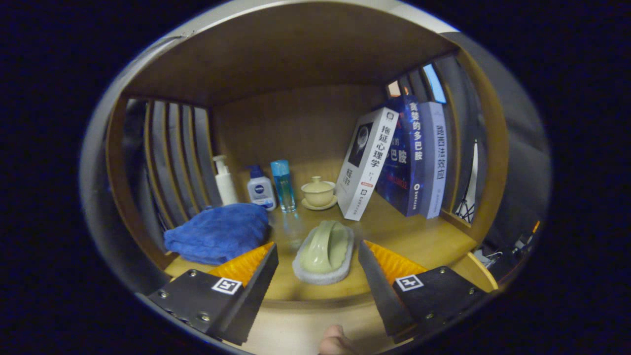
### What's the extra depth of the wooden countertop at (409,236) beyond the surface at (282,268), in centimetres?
3.3 centimeters.

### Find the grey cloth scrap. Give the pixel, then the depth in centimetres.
This image doesn't seem to have a grey cloth scrap in it.

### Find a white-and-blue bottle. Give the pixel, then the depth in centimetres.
(260,190), 37.2 centimeters

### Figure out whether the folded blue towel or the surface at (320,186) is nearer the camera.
That's the folded blue towel.

